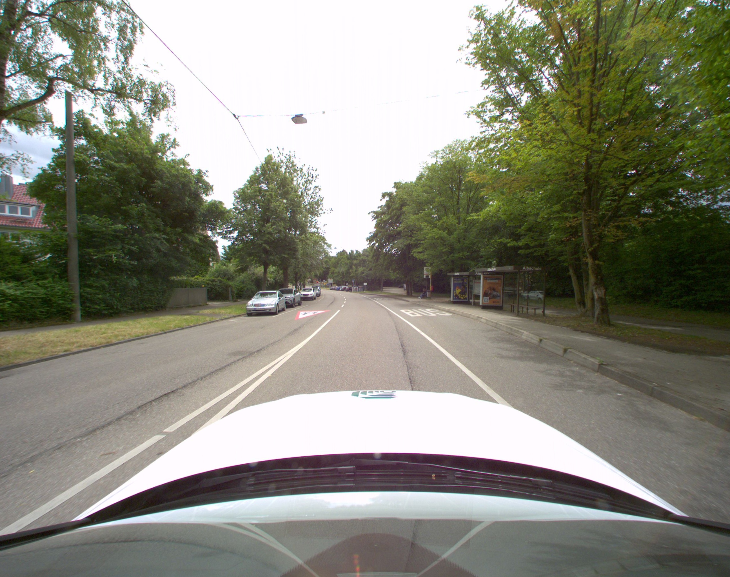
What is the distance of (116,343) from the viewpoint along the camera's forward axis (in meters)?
7.91

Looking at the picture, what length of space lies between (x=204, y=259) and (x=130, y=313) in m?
5.74

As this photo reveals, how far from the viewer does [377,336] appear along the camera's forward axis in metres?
8.43

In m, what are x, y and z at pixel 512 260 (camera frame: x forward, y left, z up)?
(23.79, -12.42, 2.31)

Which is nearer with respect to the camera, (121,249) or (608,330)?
(608,330)

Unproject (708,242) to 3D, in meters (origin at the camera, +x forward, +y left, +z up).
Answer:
(11.59, -14.36, 1.88)

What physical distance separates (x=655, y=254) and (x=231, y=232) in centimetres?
2660

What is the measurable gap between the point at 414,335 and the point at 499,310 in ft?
32.7

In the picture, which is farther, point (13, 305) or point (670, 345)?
point (13, 305)

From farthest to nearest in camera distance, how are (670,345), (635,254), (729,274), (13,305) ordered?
(635,254), (729,274), (13,305), (670,345)

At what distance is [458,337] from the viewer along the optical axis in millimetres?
7968

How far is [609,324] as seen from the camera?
29.3ft

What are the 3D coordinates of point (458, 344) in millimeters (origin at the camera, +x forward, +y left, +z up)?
(7109, -2294, -1470)

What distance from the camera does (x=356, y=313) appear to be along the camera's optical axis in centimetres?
1577

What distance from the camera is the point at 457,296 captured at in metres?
22.0

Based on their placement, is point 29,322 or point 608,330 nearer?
point 608,330

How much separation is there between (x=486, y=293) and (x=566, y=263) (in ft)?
18.1

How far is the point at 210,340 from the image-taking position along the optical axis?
840 centimetres

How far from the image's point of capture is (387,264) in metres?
42.8

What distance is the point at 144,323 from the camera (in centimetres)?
1067

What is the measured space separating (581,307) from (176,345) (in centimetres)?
1463

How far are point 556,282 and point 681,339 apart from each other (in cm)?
1513

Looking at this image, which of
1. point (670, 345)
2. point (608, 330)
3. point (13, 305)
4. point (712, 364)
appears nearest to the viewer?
point (712, 364)
